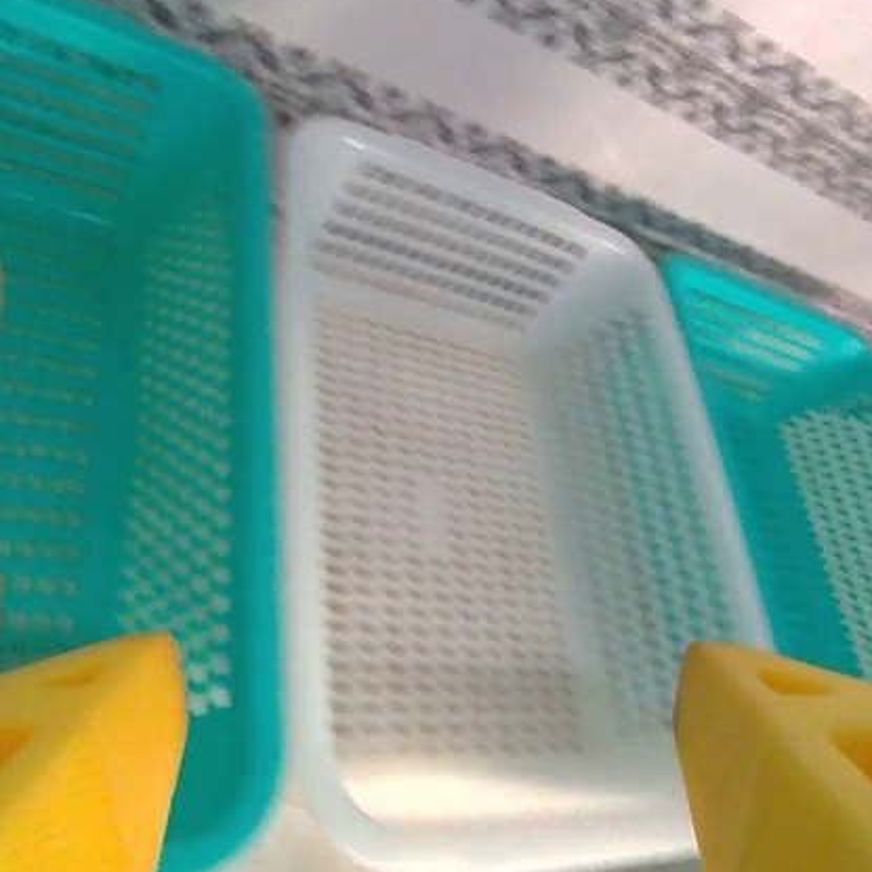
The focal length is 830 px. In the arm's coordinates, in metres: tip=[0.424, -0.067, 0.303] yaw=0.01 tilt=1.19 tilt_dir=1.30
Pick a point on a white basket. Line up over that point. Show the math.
White basket: at (513, 534)
Where the gripper would land: left of the image
Gap right in the image ≈ 0.244 m
Gap up in the image ≈ 0.197 m
Image right, in the arm's axes = (cos(yaw), sin(yaw)) = (cos(0.01), sin(0.01)) = (1.000, 0.010)
Image up, in the arm's axes = (-sin(yaw), cos(yaw)) = (-0.010, 1.000)
Move = gap right * image right + gap up * image up = 0.244 * (1.000, 0.010) + 0.197 * (-0.010, 1.000) = (0.242, 0.199) m
Goal = tip + move = (0.424, -0.067) + (0.242, 0.199) = (0.666, 0.132) m
Distance to move = sqrt(0.242^2 + 0.199^2) = 0.313 m
Lined up before the move (within 0.02 m)? 0.313 >= 0.02, so no
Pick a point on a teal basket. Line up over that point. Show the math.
Teal basket: at (104, 150)
Where the gripper would land: left of the image
Gap right in the image ≈ -0.042 m (as if seen from straight overhead; perspective puts the point's pixel right of the landing spot)
Gap up in the image ≈ 0.312 m
Image right, in the arm's axes = (cos(yaw), sin(yaw)) = (cos(0.01), sin(0.01)) = (1.000, 0.010)
Image up, in the arm's axes = (-sin(yaw), cos(yaw)) = (-0.010, 1.000)
Move = gap right * image right + gap up * image up = -0.042 * (1.000, 0.010) + 0.312 * (-0.010, 1.000) = (-0.045, 0.312) m
Goal = tip + move = (0.424, -0.067) + (-0.045, 0.312) = (0.379, 0.245) m
Distance to move = sqrt((-0.045)^2 + 0.312^2) = 0.315 m
Lined up before the move (within 0.02 m)? 0.315 >= 0.02, so no
